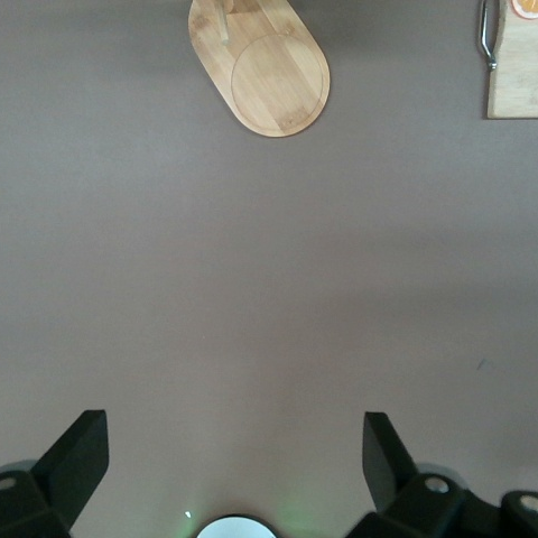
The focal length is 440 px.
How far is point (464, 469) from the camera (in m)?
0.682
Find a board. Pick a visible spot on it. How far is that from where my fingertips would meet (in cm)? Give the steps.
Where the fingertips would meet: pixel (235, 438), depth ≈ 16.4 cm
Board: pixel (265, 64), depth ≈ 56.0 cm
Forward = object depth - fingertip depth = 56.0 - 16.4 = 39.6 cm
Right of the fingertips ≈ 1.4 cm
Down from the fingertips ≈ -33.4 cm
Straight-line distance = √(forward² + right² + down²) = √(39.6² + 1.4² + (-33.4)²) = 51.8 cm
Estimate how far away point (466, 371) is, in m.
0.649
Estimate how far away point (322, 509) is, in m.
0.703
